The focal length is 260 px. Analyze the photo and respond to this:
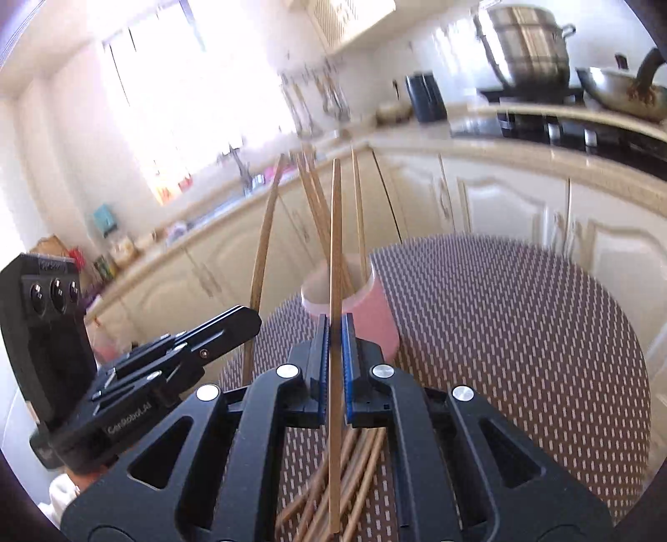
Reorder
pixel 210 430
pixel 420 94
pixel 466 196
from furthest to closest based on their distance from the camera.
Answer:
pixel 420 94 > pixel 466 196 > pixel 210 430

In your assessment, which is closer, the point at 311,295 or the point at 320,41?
the point at 311,295

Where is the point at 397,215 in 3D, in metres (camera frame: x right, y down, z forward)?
(0.282, -0.189, 1.121)

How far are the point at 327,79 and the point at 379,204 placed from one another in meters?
0.906

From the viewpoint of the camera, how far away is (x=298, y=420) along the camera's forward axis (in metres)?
0.065

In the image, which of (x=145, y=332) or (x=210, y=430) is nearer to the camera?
(x=210, y=430)

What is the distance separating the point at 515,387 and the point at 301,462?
226 millimetres

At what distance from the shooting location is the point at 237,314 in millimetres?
136

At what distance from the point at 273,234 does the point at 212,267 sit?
27.9 centimetres

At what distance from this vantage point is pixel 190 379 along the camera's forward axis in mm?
103

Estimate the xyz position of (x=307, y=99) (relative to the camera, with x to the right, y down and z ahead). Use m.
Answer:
(-0.164, -0.941, 1.316)

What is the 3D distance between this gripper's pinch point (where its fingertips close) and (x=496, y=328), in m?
0.221

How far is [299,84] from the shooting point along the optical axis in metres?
1.263

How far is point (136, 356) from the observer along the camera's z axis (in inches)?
4.75

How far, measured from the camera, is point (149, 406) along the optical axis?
0.070 meters

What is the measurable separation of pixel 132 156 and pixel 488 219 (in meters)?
1.719

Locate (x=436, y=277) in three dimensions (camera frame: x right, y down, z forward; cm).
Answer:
(14.8, 2.8, 35.3)

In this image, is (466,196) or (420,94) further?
(420,94)

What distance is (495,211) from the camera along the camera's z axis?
0.567 metres

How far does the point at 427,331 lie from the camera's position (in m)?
0.285

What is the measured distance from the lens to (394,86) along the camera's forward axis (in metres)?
1.347

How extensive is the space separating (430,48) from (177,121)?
4.875 ft

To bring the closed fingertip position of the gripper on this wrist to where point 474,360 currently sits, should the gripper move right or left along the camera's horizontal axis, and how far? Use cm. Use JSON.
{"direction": "right", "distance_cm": 14.6}

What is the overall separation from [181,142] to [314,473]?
1.661 m

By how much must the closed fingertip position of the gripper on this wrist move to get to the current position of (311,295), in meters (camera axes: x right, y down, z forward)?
(-0.025, 0.003, 0.136)

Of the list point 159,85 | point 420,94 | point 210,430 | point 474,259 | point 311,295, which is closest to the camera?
point 210,430

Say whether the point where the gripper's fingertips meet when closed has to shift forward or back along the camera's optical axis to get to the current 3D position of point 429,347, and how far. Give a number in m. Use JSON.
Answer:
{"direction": "forward", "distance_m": 0.137}
